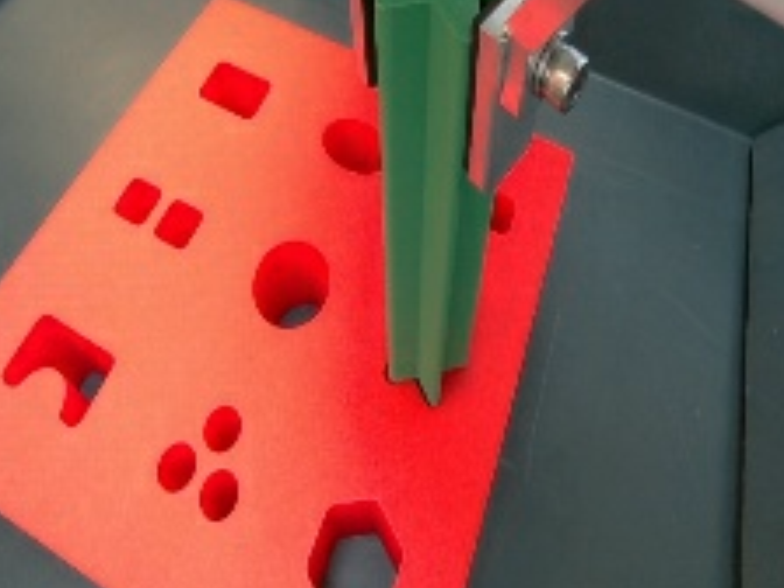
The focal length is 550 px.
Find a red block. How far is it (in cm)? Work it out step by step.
Position in the image: (183, 397)
Edges: (34, 243), (494, 456)
Size in the image = sqrt((494 - 34)^2 + (456 - 243)^2) = 507 px
Physical size: about 22.8 cm
Distance from the camera = focal length * physical size / size in the image = 550 * 22.8 / 507 = 24.7 cm
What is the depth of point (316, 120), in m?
0.301
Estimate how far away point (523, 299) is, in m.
0.265
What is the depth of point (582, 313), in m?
0.320
